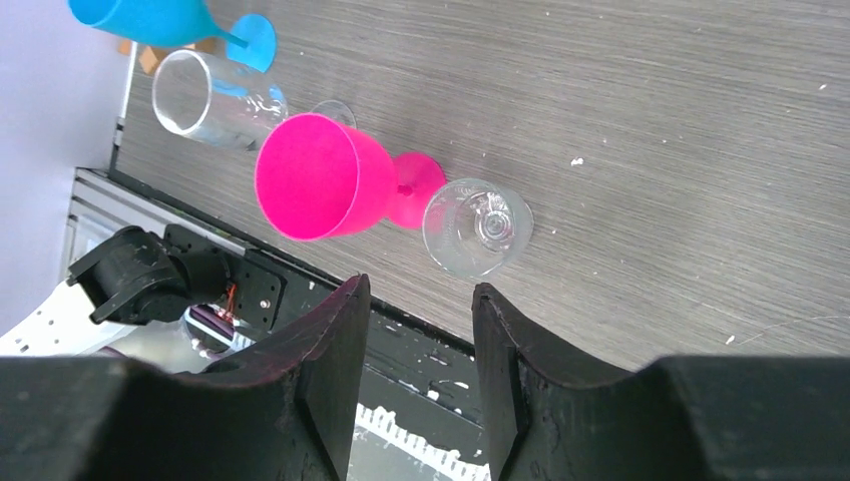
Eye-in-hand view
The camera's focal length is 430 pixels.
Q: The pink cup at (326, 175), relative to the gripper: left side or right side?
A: left
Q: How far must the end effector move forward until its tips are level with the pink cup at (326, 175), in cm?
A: 17.0 cm
